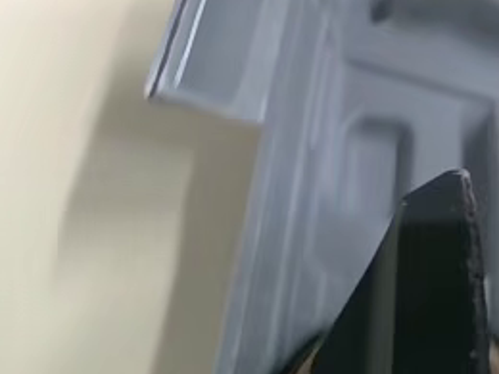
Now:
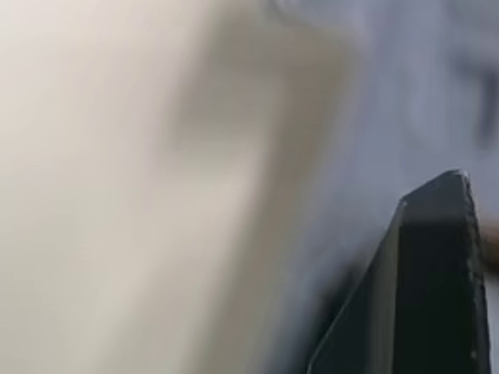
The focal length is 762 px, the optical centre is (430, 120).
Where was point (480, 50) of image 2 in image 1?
[387, 106]
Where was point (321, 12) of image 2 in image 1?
[216, 92]
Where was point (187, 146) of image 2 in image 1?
[89, 248]
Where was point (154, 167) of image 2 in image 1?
[57, 277]
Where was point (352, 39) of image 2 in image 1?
[252, 118]
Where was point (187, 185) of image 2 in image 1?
[95, 292]
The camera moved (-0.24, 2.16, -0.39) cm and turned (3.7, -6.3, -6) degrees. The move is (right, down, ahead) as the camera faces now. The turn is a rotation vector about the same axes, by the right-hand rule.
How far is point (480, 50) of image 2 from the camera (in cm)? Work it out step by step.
Same point in image 1: (387, 106)
Lens distortion: small
Corrected for the turn = (387, 106) rotated by (-3.7, 6.3, 6) degrees = (470, 155)
Parallax in y = 155 − 50 = 105 px
Pixels from centre = 155 − 120 = 35 px
Depth = (focal length × move down − pixels from centre × move ahead) / parallax = (762 × 2.16 − 35 × (-0.39)) / 105 = (1645.92 − (-13.65)) / 105 = 1659.57 / 105 = 15.8 cm
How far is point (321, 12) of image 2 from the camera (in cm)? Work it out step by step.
Same point in image 1: (216, 92)
Lens distortion: small
Corrected for the turn = (216, 92) rotated by (-3.7, 6.3, 6) degrees = (306, 124)
Parallax in y = 124 − 12 = 112 px
Pixels from centre = 124 − 120 = 4 px
Depth = (focal length × move down − pixels from centre × move ahead) / parallax = (762 × 2.16 − 4 × (-0.39)) / 112 = (1645.92 − (-1.56)) / 112 = 1647.48 / 112 = 14.7 cm
